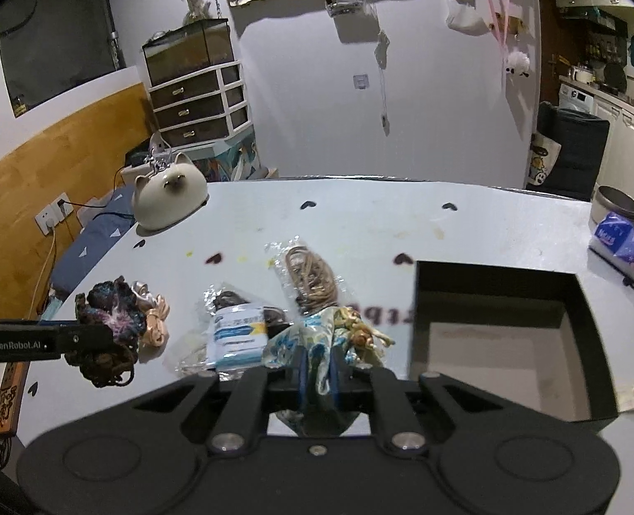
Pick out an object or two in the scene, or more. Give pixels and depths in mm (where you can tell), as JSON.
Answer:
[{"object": "open black square box", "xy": [500, 287], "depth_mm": 300}, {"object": "white-and-blue patterned satin scrunchie", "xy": [314, 345]}]

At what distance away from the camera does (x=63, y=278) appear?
73.1 centimetres

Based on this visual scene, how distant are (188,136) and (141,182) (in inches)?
24.69

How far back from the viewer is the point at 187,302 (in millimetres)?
413

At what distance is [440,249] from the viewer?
42.5cm

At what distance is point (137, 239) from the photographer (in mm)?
586

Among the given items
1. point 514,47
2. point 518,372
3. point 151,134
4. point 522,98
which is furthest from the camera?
point 151,134

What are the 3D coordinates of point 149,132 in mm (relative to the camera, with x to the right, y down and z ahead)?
(-832, -636, 1281)

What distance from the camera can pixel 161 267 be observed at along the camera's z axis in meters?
0.492

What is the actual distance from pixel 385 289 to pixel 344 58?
97.5cm

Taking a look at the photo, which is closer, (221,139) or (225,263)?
(225,263)

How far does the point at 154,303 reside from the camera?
0.376 metres

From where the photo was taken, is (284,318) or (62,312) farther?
(62,312)

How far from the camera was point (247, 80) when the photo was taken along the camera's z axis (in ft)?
3.636

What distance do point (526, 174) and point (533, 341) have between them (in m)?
1.089

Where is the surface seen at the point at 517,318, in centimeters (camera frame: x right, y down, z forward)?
(23.8, 6.9, 30.4)

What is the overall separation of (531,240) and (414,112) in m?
0.807

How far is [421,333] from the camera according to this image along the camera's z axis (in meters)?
0.319
